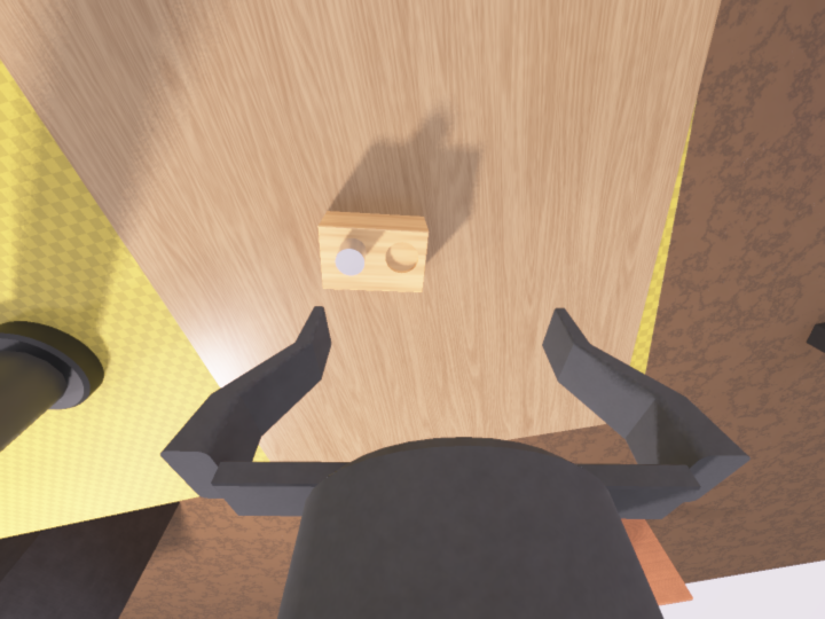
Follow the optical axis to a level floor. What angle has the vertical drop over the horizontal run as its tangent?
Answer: about 58 degrees
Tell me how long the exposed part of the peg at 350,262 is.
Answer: about 20 millimetres
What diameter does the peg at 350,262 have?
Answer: about 19 millimetres
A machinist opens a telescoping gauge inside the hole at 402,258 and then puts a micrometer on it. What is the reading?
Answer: about 23 millimetres
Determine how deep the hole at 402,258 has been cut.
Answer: about 4 millimetres
